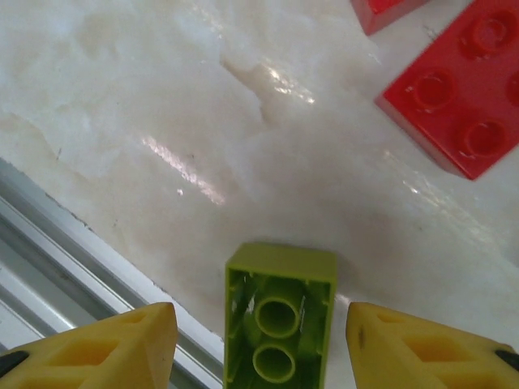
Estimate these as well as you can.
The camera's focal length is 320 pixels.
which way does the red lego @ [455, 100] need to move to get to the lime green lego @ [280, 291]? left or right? left
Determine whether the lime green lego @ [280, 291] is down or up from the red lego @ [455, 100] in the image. down
